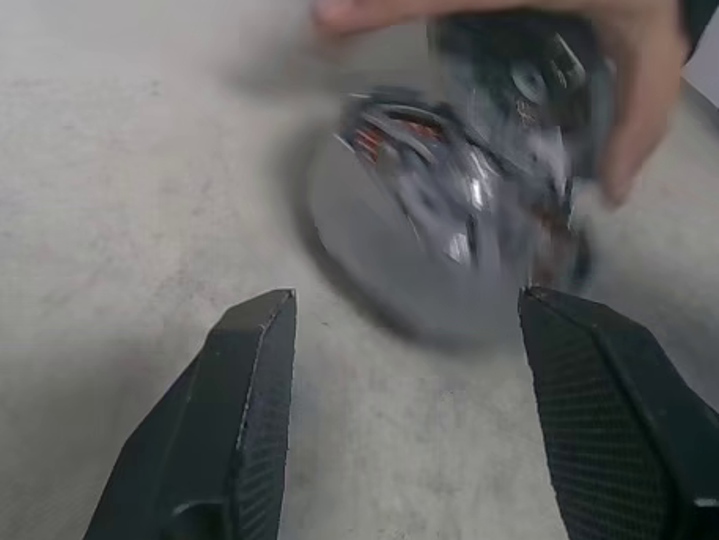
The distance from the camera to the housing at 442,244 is 17.2 centimeters.
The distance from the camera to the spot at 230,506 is 6.1 centimeters.
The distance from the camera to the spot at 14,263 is 13.6 centimeters.
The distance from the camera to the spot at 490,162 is 17.8 centimeters.
